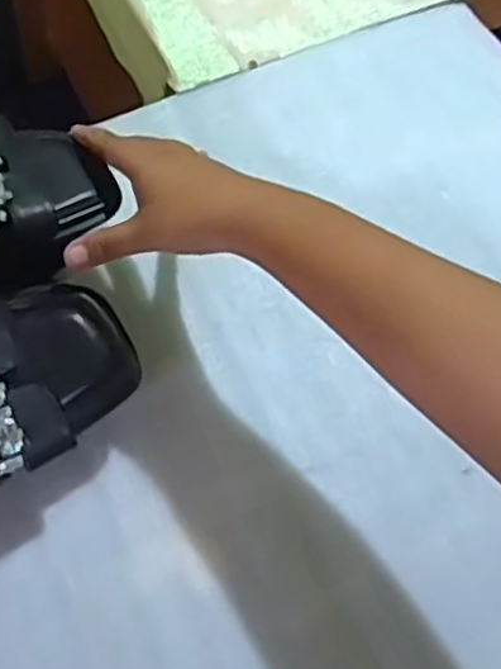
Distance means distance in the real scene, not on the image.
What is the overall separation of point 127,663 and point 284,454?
145mm

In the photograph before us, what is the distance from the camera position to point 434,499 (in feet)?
1.69

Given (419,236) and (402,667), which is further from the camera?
(419,236)

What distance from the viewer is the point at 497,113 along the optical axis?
0.66m

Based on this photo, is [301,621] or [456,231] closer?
[301,621]

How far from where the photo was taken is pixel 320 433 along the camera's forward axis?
0.53 m

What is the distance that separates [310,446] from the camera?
0.52m

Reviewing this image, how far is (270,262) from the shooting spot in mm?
397

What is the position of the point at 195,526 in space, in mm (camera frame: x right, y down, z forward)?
(-33, 108, 490)

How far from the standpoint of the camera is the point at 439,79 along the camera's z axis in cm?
67.2

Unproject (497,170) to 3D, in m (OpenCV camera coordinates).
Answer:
(0.196, -0.132, 0.634)

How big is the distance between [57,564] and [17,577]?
0.02 metres

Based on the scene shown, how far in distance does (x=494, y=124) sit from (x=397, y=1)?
0.15 meters

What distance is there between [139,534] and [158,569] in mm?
22

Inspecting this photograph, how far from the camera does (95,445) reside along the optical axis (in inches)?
19.91

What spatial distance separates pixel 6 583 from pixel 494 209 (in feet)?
1.39

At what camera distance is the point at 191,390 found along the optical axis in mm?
528

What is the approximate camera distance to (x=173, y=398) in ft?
1.72

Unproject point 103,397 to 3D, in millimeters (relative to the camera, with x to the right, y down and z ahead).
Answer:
(-83, 33, 456)

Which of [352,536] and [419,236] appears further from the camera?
[419,236]

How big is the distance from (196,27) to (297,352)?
303 mm
